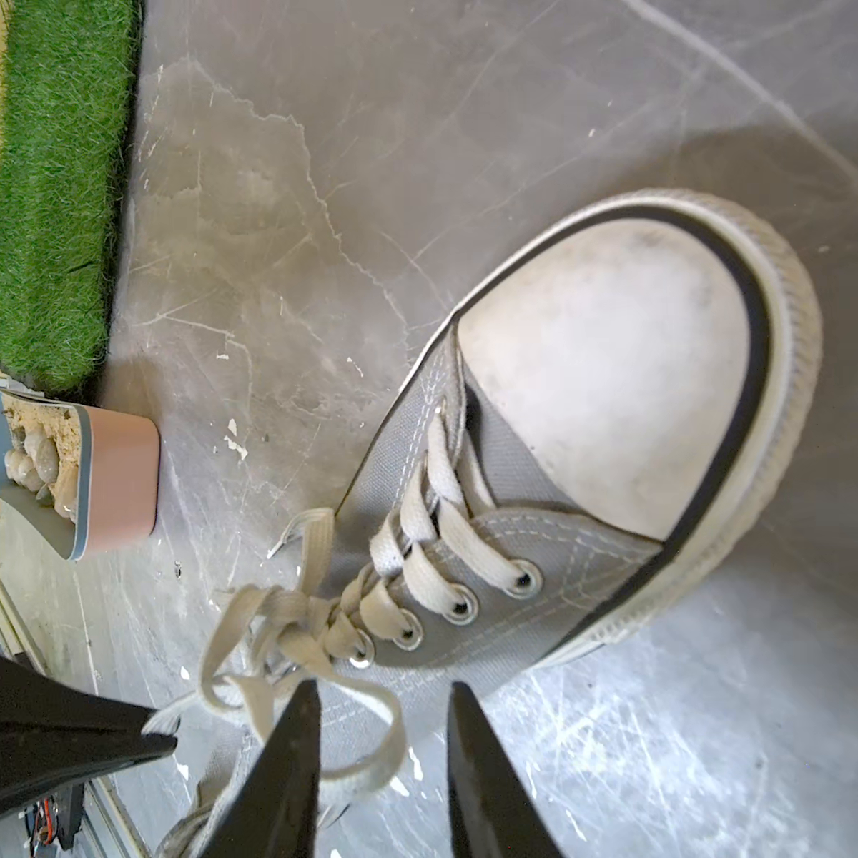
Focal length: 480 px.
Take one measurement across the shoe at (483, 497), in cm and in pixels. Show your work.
Actual size ≈ 8.6 cm
Endpoints: (384, 421), (644, 622)
Apparent size = √((644 − 384)² + (622 − 421)²) = 329 px
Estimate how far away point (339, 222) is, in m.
0.213
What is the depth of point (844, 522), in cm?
10.7
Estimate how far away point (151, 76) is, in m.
0.344
